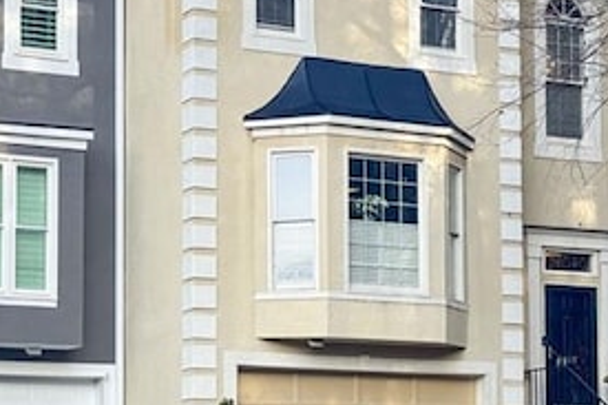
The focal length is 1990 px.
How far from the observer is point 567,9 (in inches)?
1125

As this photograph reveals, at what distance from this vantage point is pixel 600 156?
2822cm

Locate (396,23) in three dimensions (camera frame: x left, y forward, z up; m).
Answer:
(-1.23, 26.44, 2.38)

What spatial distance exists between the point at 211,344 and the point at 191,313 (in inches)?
18.0

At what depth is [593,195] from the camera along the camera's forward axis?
1107 inches

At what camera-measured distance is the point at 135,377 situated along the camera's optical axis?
83.5ft

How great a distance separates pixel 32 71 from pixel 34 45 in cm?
36

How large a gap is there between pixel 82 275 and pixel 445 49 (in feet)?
19.0

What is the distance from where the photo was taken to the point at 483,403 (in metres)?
26.4

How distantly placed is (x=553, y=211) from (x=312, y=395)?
476 centimetres

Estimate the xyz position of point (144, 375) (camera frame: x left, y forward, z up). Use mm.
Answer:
(2014, 25290, -2184)

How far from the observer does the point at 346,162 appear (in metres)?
25.0

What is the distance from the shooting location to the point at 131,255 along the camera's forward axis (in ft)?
84.6

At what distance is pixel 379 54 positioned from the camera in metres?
26.3

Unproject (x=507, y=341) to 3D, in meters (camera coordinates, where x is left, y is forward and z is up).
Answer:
(-2.73, 26.62, -1.87)

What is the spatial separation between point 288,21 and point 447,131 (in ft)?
8.22

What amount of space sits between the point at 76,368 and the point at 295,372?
2759mm

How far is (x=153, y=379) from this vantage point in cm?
2507
